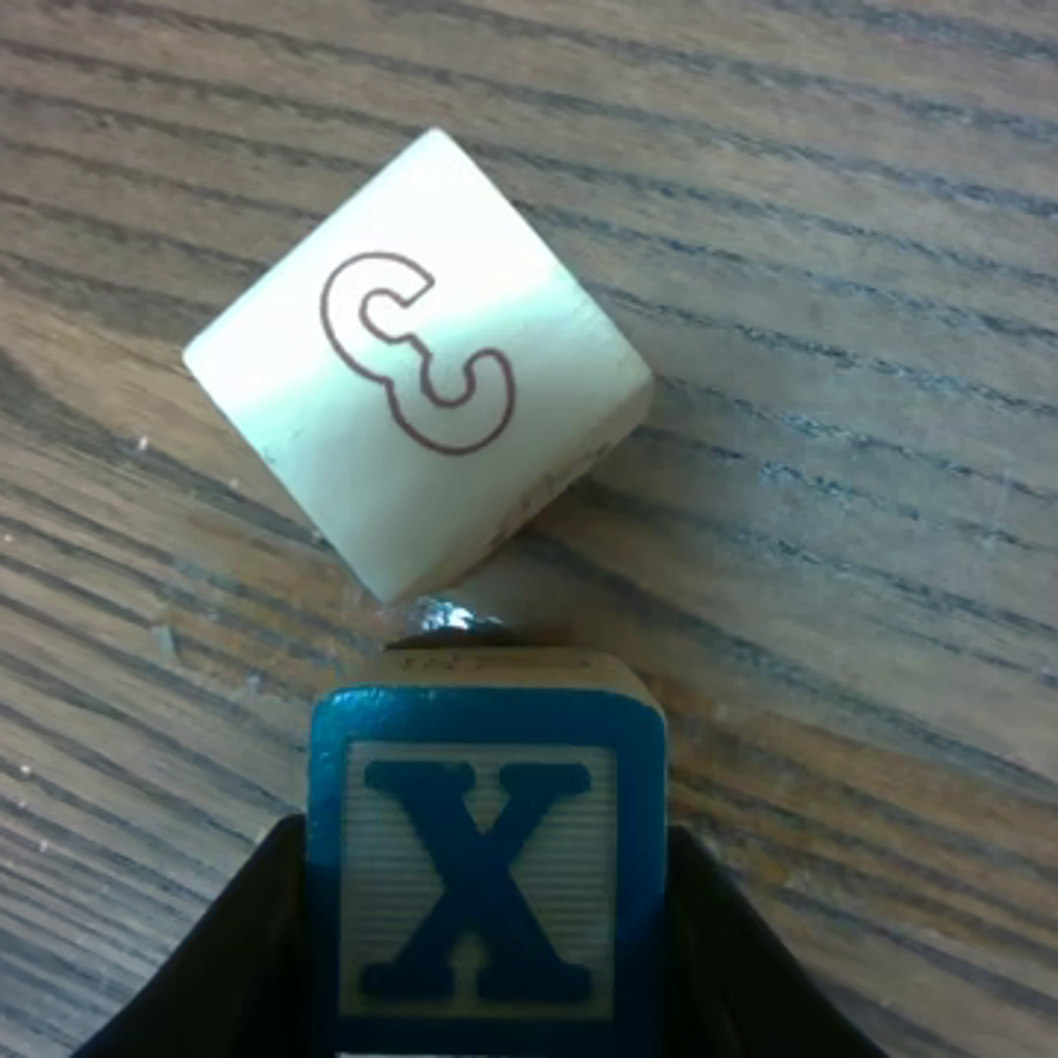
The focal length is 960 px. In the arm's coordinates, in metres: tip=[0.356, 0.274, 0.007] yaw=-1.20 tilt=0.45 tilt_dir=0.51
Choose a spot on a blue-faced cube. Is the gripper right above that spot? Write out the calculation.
Blue-faced cube: at (486, 762)
Spot straight below the gripper: (512, 874)
Error right in the image ≈ -0.001 m
Error up in the image ≈ 0.015 m
Image right, in the arm's axes = (cos(yaw), sin(yaw)) = (cos(-1.20), sin(-1.20)) = (0.362, -0.932)
Image up, in the arm's axes = (-sin(yaw), cos(yaw)) = (0.932, 0.362)
Move = error right × image right + error up × image up = -0.001 × (0.362, -0.932) + 0.015 × (0.932, 0.362) = (0.014, 0.006) m
New position = tip + move = (0.356, 0.274) + (0.014, 0.006) = (0.370, 0.280) m
Length of the move = √(0.014² + 0.006²) = 0.015 m
Lined up (within 0.02 m)? 0.015 < 0.02, so yes
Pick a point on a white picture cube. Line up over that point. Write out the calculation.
White picture cube: at (427, 380)
Spot straight below the gripper: (512, 874)
Error right in the image ≈ -0.007 m
Error up in the image ≈ 0.047 m
Image right, in the arm's axes = (cos(yaw), sin(yaw)) = (cos(-1.20), sin(-1.20)) = (0.362, -0.932)
Image up, in the arm's axes = (-sin(yaw), cos(yaw)) = (0.932, 0.362)
Move = error right × image right + error up × image up = -0.007 × (0.362, -0.932) + 0.047 × (0.932, 0.362) = (0.041, 0.024) m
New position = tip + move = (0.356, 0.274) + (0.041, 0.024) = (0.397, 0.298) m
Length of the move = √(0.041² + 0.024²) = 0.048 m
Lined up already (within 0.02 m)? 0.048 ≥ 0.02, so no
